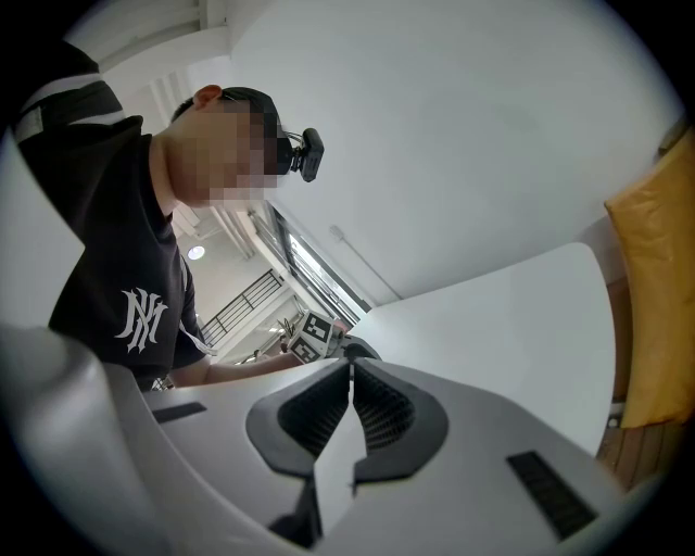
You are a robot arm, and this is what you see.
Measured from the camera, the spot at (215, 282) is 4.7 m away.
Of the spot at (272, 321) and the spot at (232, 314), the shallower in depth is the spot at (232, 314).
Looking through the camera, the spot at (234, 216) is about 3.7 m away.
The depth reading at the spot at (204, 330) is 4.3 m.
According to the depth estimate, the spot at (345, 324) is 3.6 m from the camera.
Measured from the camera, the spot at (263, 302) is 5.0 m away.
